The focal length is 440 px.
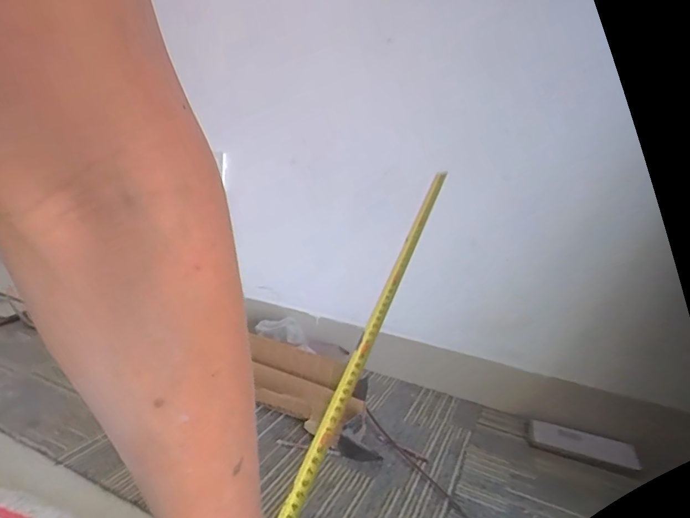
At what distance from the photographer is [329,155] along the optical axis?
2.620ft

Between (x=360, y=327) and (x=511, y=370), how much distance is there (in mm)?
284

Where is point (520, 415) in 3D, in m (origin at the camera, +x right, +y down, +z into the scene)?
(0.310, 0.277, 0.779)

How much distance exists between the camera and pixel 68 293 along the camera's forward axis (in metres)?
0.168

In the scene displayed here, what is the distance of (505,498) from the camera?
0.587 meters

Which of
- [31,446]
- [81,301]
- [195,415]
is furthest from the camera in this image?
[31,446]

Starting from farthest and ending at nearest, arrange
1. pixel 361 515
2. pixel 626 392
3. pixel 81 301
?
pixel 626 392, pixel 361 515, pixel 81 301

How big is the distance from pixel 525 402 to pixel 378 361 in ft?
0.925

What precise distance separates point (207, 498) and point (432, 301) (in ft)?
2.089

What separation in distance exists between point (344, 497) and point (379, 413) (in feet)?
0.633

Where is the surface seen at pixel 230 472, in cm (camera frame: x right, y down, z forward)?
(-5.8, 10.8, 22.2)

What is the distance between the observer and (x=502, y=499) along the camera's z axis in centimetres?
58.5

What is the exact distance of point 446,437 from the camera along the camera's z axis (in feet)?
2.291

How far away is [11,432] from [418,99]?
0.729m

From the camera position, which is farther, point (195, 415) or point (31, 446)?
point (31, 446)

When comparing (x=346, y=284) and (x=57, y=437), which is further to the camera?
(x=346, y=284)

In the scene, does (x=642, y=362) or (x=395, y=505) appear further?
(x=642, y=362)

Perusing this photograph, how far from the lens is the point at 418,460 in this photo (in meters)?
0.639

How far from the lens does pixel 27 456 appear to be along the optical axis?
0.593 metres

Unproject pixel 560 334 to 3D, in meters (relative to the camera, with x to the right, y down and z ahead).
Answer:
(0.341, 0.119, 0.695)

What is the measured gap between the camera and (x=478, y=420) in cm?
75.4

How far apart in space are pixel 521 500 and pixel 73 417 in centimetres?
65.6

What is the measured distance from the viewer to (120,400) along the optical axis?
183 millimetres
